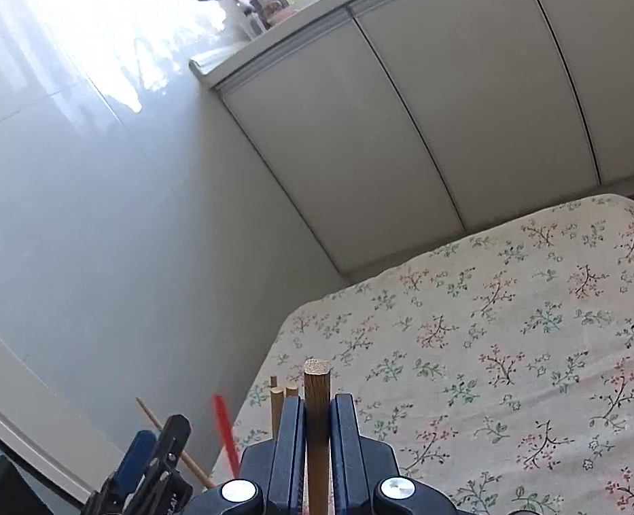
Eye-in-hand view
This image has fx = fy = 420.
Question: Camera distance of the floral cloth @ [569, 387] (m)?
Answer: Looks like 0.339 metres.

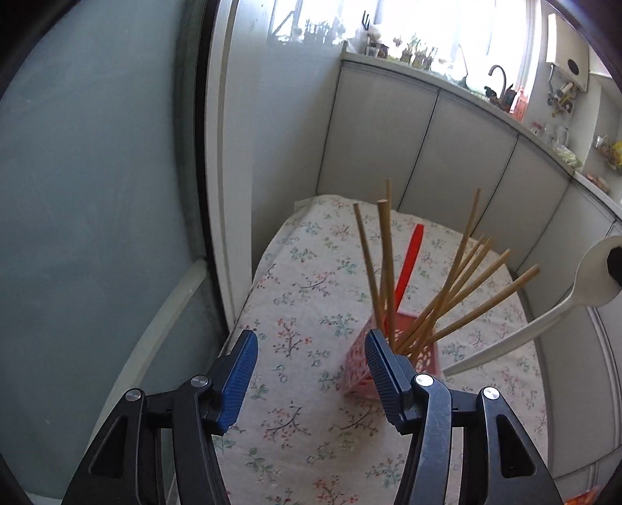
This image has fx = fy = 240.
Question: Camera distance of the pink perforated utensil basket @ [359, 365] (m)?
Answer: Looks like 0.240 metres.

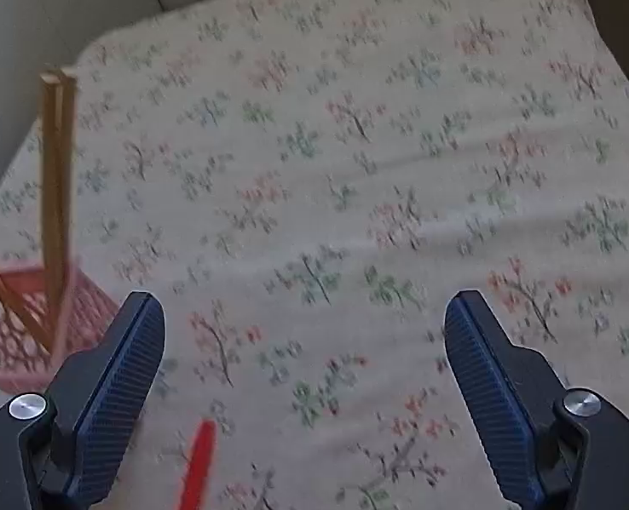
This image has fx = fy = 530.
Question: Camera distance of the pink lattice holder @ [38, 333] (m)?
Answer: Looks like 0.302 metres.

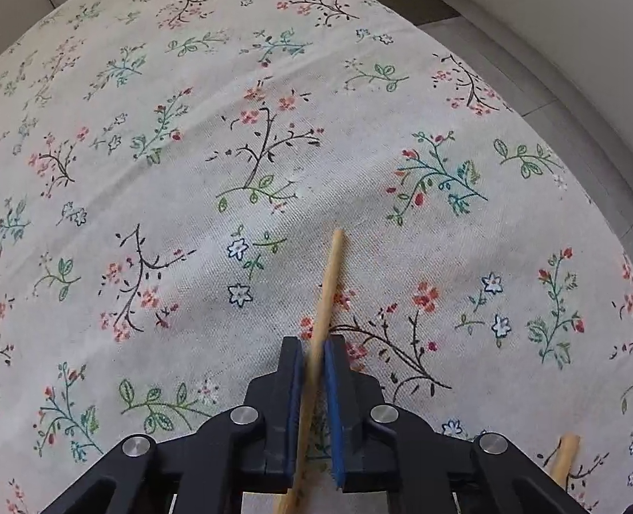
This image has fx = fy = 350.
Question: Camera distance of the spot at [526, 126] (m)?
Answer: Looks like 0.190 metres.

